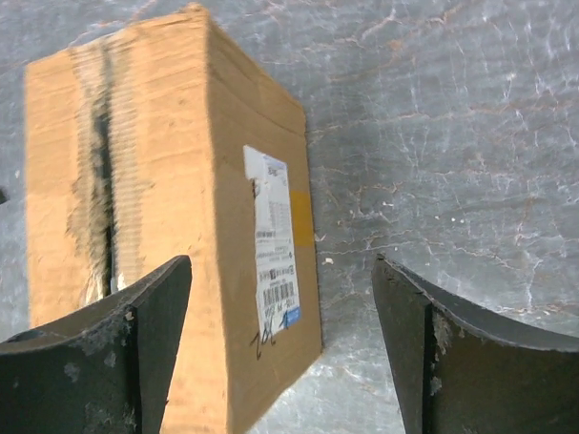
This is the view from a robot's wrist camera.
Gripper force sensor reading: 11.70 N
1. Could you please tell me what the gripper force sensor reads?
It reads 11.70 N.
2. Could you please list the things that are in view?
A cardboard box, a white label with a barcode, tape, a grey surface and two black gripper fingers are in view.
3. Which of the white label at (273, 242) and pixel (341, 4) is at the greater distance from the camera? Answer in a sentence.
Between pixel (341, 4) and the white label at (273, 242), the one that lies farther from the camera is pixel (341, 4).
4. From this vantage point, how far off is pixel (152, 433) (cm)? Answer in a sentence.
Judging by eye, pixel (152, 433) is 10.6 centimetres from the camera.
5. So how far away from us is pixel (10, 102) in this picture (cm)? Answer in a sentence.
The camera is separated from pixel (10, 102) by 52.1 centimetres.
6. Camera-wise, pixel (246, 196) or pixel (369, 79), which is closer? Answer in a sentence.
Between pixel (246, 196) and pixel (369, 79), the one more in the foreground is pixel (246, 196).
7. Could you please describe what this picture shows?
A brown cardboard box with a white label on its side sits on a grey, speckled surface, with two dark gripper fingers reaching in from the bottom of the view.
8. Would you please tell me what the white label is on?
The white label is on the side of the cardboard box.
